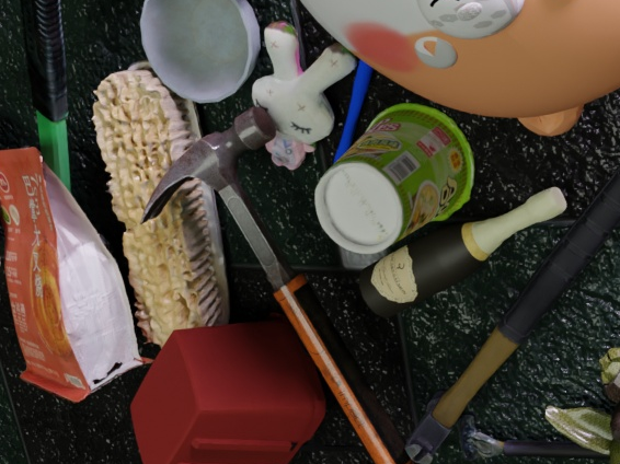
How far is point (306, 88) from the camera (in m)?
0.785
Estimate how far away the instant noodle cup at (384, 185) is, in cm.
75.1
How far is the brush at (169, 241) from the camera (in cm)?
88.8
